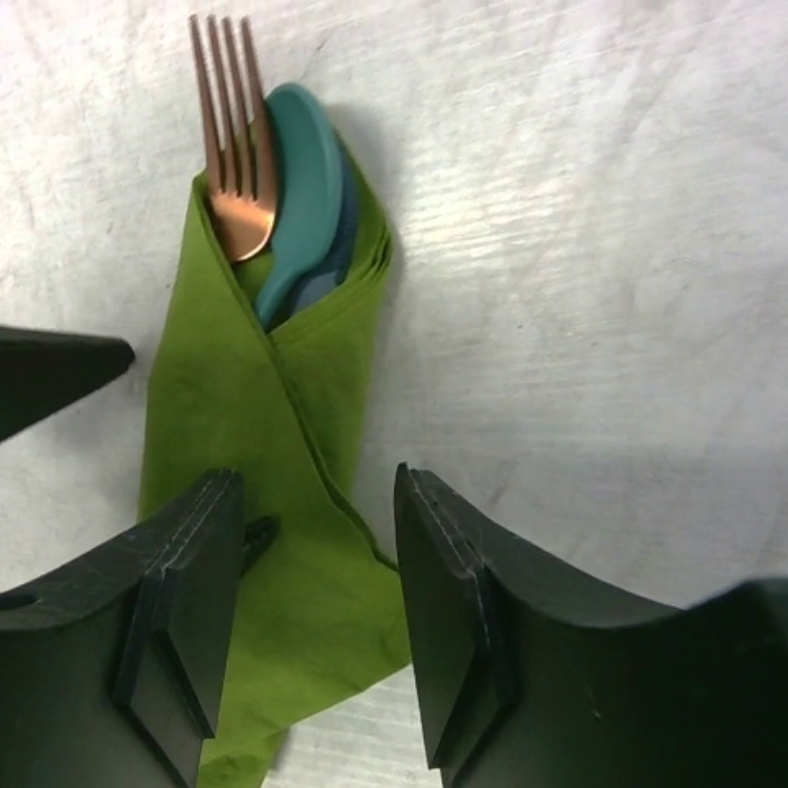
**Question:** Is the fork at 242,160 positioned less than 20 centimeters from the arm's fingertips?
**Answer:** Yes

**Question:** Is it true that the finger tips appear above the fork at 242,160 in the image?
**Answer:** No

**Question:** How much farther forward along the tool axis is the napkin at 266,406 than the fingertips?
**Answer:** About 1.1 inches

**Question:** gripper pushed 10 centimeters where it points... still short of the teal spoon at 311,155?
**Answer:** No

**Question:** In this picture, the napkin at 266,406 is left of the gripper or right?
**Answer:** Left

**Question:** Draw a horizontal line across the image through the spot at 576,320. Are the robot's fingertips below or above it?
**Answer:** Below

